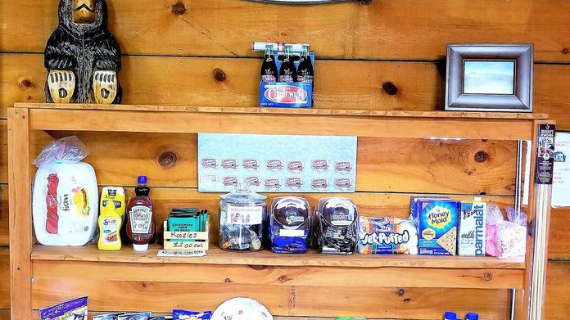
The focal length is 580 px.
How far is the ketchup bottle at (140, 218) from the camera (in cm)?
185.8
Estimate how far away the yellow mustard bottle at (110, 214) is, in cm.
186.5
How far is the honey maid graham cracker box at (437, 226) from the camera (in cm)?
190.6
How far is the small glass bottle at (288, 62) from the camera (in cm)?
182.7
